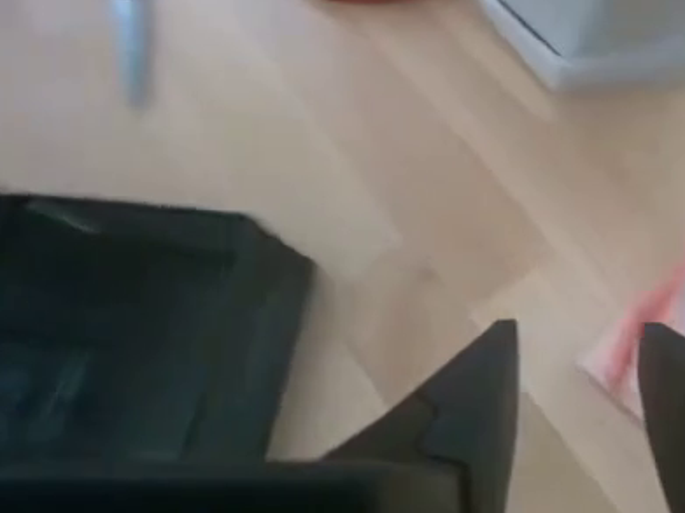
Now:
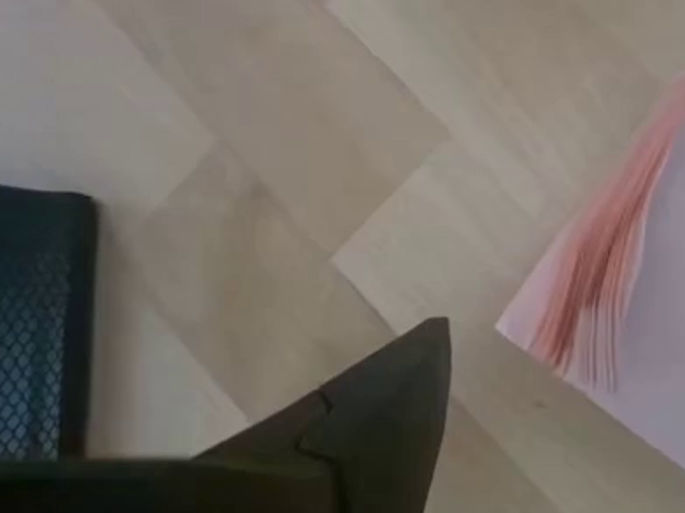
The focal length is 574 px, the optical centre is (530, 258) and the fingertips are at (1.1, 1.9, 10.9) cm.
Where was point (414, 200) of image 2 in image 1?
[529, 287]
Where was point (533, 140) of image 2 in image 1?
[609, 262]
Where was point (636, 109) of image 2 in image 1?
[674, 248]
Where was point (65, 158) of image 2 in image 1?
[293, 231]
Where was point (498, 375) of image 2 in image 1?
[576, 399]
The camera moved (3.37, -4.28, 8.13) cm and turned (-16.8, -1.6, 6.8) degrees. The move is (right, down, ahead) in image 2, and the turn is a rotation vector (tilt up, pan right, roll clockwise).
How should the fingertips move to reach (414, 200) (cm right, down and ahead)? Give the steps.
Match in image 1: (529, 287)
Lens distortion: small
With the camera's turn undone = (529, 287) rotated by (16.8, 1.6, -6.8) degrees = (539, 115)
Disparity in x = 539 - 414 = 125 px
Pixels from centre = 539 - 530 = 9 px
Depth = (focal length · move right - pixels from centre · move ahead) / disparity = (574 · 3.37 - 9 · 8.13) / 125 = (1934.38 - 73.17) / 125 = 1861.21 / 125 = 14.9 cm
Right of the camera = (x - centre x) · depth / focal length = (414 - 530) · 14.9 / 574 = -3.0 cm
Down from the camera = (y - centre y) · depth / focal length = (200 - 258) · 14.9 / 574 = -1.5 cm
From the fingertips = (right, down, depth) - fingertips = (-3.0, -1.5, 14.9) - (1.1, 1.9, 10.9) = (-4.1, -3.4, 4.0) cm
Between the fingers? no
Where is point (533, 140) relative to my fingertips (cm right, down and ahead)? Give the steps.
Match in image 1: (609, 262)
Lens distortion: small
With the camera's turn undone = (609, 262) rotated by (16.8, 1.6, -6.8) degrees = (619, 78)
Disparity in x = 619 - 533 = 86 px
Pixels from centre = 619 - 530 = 89 px
Depth = (focal length · move right - pixels from centre · move ahead) / disparity = (574 · 3.37 - 89 · 8.13) / 86 = (1934.38 - 723.57) / 86 = 1210.81 / 86 = 14.1 cm
Right of the camera = (x - centre x) · depth / focal length = (533 - 530) · 14.1 / 574 = 0.1 cm
Down from the camera = (y - centre y) · depth / focal length = (140 - 258) · 14.1 / 574 = -2.9 cm
From the fingertips = (right, down, depth) - fingertips = (0.1, -2.9, 14.1) - (1.1, 1.9, 10.9) = (-1.0, -4.8, 3.2) cm
Between the fingers? no
